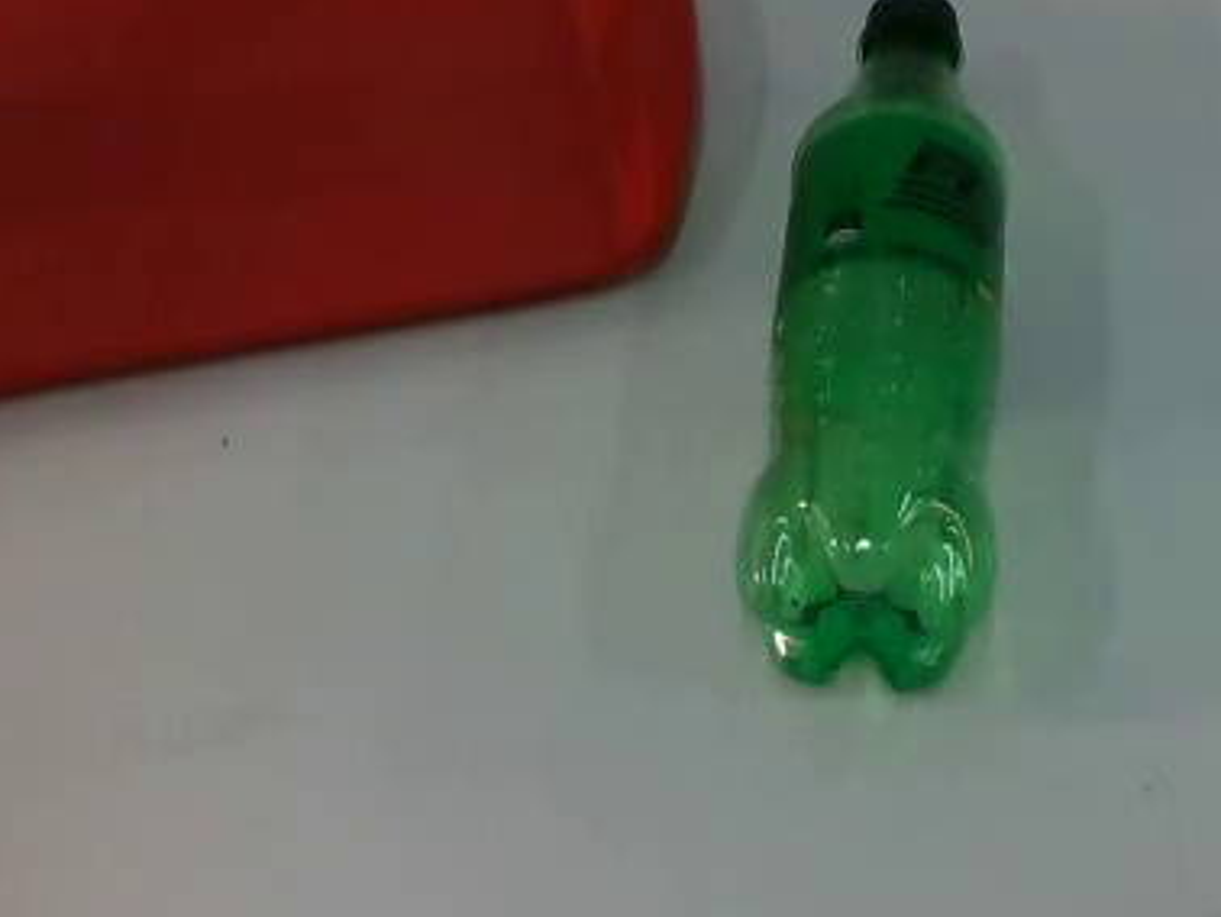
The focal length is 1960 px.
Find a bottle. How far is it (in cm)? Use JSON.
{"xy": [870, 531], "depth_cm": 45.3}
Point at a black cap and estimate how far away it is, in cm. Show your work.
Location: (912, 17)
Edge pixels: (868, 22), (958, 28)
Apparent size = sqrt((958 - 868)^2 + (28 - 22)^2) = 90 px
Physical size ≈ 2.7 cm
Distance from the camera = focal length * physical size / apparent size = 1960 * 2.7 / 90 = 58.8 cm
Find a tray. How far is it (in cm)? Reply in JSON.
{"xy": [289, 95], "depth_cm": 65.2}
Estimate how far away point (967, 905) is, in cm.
44.6
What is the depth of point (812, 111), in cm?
63.6
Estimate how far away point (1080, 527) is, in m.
0.516
